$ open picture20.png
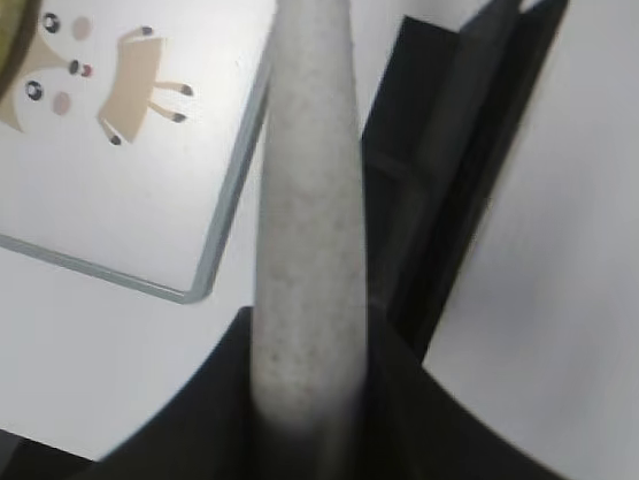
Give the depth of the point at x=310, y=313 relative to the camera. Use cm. 8.7 cm.
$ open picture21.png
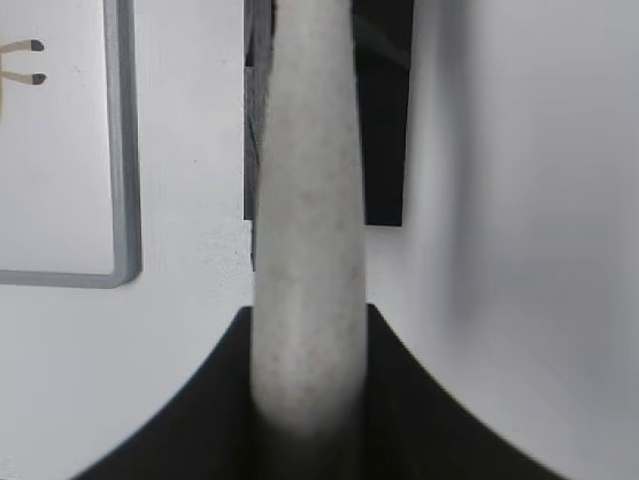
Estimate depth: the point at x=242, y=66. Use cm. 27.1 cm.
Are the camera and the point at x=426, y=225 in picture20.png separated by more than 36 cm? No.
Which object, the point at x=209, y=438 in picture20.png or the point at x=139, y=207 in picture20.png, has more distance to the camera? The point at x=139, y=207 in picture20.png.
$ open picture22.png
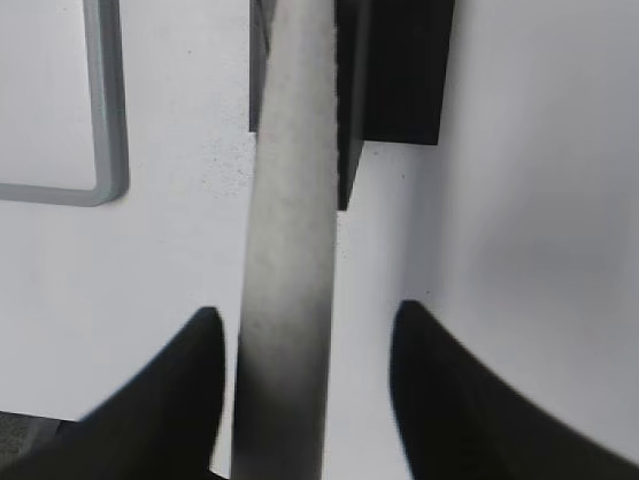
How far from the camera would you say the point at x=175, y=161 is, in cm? 24.7 cm.
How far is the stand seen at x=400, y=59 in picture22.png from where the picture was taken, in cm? 21.9 cm.
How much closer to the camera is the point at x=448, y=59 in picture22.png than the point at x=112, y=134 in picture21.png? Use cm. 5.9 cm.
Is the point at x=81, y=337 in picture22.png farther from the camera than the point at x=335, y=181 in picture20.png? Yes.
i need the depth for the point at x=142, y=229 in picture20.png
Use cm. 33.0 cm.
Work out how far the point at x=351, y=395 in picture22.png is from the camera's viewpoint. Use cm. 27.5 cm.
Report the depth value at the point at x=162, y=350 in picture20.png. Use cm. 34.9 cm.
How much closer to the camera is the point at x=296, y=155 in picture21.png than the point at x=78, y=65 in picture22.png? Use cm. 14.6 cm.
